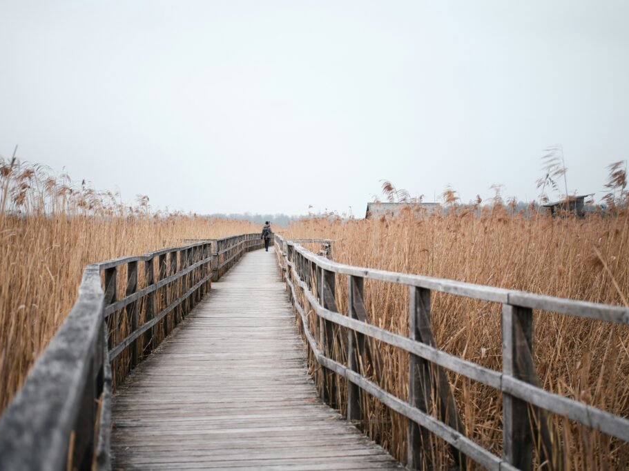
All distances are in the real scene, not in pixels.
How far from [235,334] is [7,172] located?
3.82 metres

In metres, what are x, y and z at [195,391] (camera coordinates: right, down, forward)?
(-1.14, 1.50, 5.11)

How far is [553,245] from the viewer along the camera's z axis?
5.97m

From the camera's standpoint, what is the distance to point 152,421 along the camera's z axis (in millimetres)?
4235

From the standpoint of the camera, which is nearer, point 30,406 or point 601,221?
point 30,406

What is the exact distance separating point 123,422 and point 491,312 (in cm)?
304

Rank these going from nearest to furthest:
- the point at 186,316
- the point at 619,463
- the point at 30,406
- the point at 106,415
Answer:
the point at 30,406
the point at 106,415
the point at 619,463
the point at 186,316

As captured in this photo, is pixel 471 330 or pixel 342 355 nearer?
pixel 471 330

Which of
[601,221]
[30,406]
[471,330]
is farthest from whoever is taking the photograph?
[601,221]

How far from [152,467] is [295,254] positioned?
602 cm

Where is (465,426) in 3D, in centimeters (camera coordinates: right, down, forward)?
(90, 114, 316)

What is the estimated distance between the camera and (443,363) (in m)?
2.88

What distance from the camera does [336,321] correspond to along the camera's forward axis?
14.5ft

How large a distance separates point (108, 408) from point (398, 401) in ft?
5.89

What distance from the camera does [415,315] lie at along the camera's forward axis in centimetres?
319

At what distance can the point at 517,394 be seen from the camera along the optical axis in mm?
2310

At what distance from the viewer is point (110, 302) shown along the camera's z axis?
4.97m

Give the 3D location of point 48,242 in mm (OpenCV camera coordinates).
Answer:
(-2562, 67, 5123)

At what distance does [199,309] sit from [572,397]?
7351 mm

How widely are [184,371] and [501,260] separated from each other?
11.6 feet

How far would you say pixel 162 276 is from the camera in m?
7.47

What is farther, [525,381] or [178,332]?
[178,332]

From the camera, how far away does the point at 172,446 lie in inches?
147
